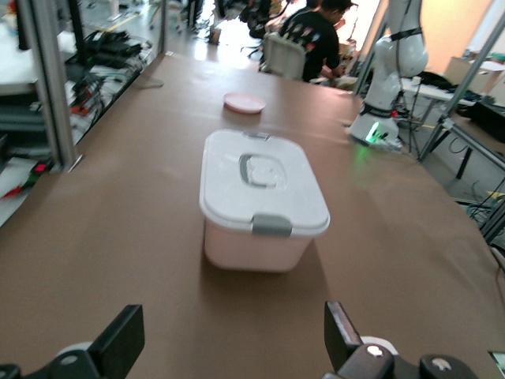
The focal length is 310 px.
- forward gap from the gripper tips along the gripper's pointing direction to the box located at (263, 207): 36 cm
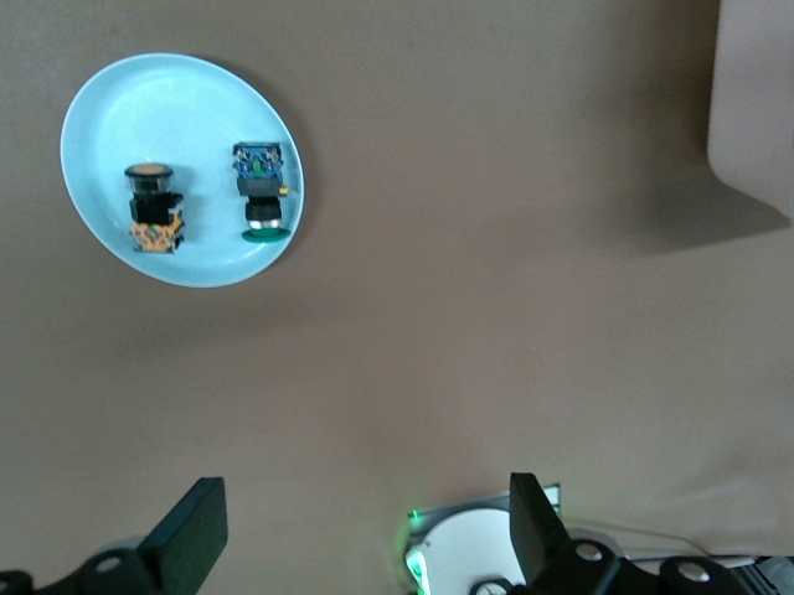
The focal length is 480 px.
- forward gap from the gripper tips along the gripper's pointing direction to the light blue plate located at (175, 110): 23 cm
